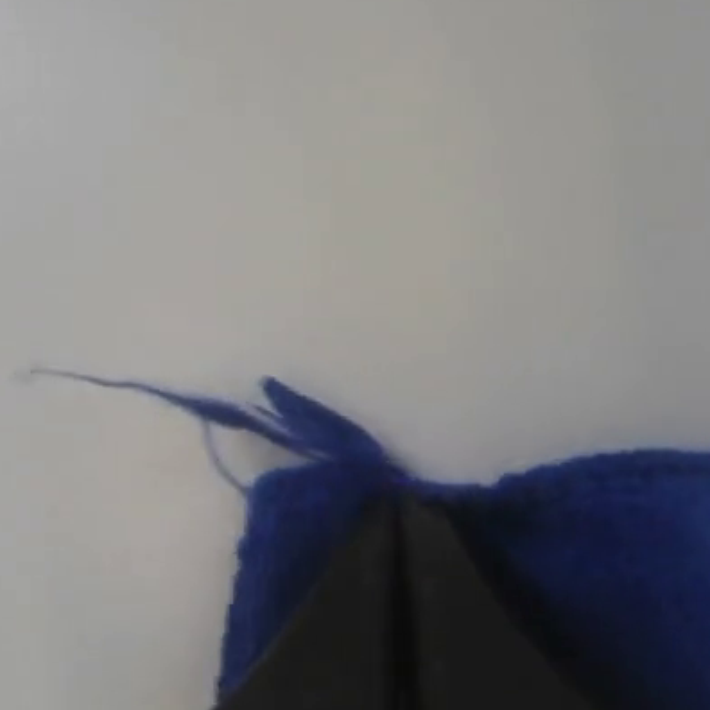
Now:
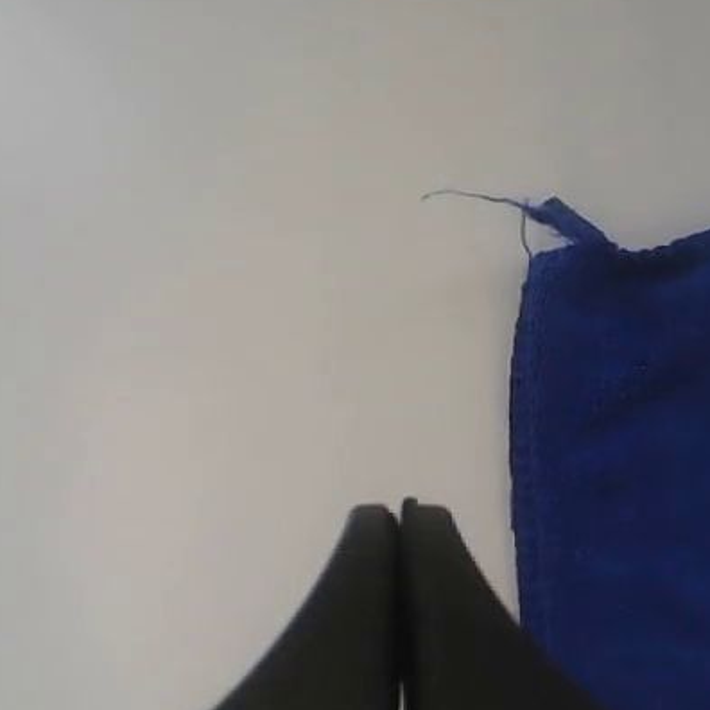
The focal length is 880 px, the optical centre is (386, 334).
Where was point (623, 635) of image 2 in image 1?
out of view
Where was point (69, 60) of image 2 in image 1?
out of view
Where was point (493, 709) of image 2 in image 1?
on the gripper
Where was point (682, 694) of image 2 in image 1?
out of view
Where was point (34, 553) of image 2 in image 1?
out of view
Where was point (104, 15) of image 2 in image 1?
out of view
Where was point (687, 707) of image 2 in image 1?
out of view
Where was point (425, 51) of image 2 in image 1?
out of view
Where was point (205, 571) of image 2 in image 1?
out of view
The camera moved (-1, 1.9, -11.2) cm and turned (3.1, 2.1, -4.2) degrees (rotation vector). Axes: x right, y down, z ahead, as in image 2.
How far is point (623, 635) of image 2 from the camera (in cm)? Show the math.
Match in image 1: out of view, so can't triangulate
Depth by eye ≈ 23.5 cm
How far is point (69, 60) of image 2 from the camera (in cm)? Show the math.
Match in image 1: out of view, so can't triangulate
Depth by eye ≈ 27.4 cm
